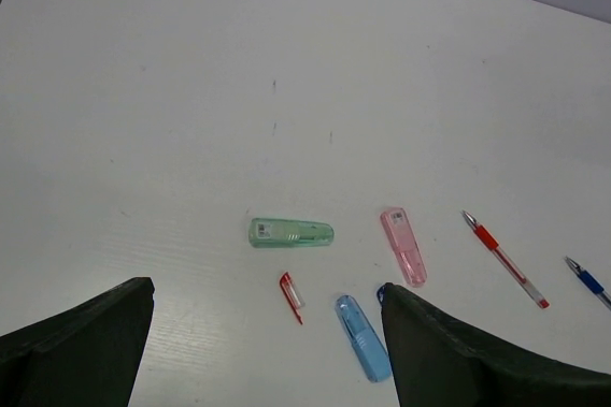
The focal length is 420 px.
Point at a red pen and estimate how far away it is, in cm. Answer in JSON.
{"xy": [479, 229], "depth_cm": 46.7}
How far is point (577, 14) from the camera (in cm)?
62.7
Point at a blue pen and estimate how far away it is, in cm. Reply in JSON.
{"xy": [577, 269], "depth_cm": 48.2}
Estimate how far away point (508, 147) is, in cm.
51.7
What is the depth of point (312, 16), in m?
0.516
